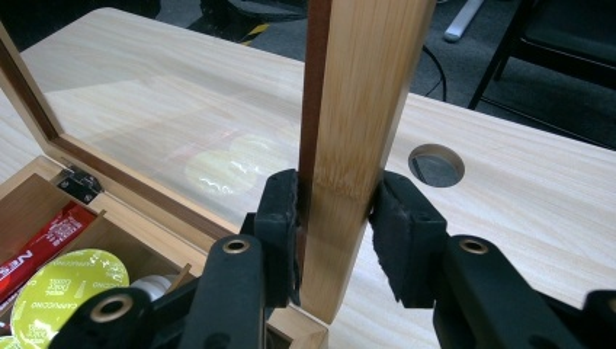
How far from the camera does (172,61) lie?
40.1 centimetres

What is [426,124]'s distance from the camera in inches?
12.60

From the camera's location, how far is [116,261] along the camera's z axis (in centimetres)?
17.6

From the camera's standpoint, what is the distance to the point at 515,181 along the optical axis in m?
0.276

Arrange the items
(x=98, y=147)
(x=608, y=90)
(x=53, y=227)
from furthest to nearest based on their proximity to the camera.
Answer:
(x=608, y=90) > (x=98, y=147) > (x=53, y=227)

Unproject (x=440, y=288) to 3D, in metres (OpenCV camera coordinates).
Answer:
(0.031, 0.027, 0.074)

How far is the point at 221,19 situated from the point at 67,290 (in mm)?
1653

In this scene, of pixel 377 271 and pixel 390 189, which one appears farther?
pixel 377 271

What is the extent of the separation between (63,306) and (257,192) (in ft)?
0.509

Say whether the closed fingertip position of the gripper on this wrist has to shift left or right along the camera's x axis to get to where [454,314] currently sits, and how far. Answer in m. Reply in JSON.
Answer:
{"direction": "right", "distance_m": 0.023}

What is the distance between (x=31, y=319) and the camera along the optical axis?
0.512 ft

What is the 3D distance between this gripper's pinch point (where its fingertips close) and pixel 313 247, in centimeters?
2.1

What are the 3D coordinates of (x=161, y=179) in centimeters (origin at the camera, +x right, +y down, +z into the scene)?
(-13.6, 0.5, 29.5)

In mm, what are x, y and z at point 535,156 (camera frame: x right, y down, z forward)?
(211, -16, 290)

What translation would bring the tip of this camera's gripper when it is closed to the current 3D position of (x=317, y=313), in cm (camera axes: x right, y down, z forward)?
(-0.4, 5.8, 3.4)

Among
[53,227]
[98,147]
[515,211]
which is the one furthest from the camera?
[98,147]

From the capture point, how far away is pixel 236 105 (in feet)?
1.145

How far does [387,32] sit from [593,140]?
1419 millimetres

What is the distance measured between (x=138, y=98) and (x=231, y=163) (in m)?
0.157

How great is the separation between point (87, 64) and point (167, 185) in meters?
0.246

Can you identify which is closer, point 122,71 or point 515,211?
point 515,211

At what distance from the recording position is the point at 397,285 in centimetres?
8.2

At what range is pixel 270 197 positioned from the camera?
0.274ft

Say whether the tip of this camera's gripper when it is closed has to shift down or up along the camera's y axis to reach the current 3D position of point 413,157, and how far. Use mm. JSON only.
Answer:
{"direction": "up", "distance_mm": 22}

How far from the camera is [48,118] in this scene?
19.9 cm

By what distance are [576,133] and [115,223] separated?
4.683 ft

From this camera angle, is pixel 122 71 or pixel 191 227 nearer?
pixel 191 227
